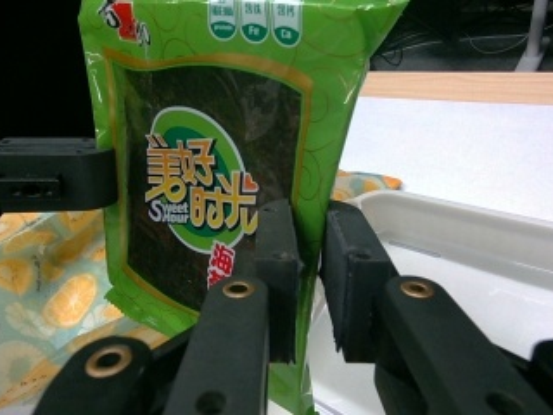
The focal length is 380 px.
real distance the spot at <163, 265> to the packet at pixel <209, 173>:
2.0 in
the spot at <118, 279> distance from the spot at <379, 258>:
5.1 in
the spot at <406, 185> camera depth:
12.0 in
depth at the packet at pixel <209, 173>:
4.4 in
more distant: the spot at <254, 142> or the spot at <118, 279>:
The spot at <118, 279>
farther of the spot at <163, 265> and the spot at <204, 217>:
The spot at <163, 265>
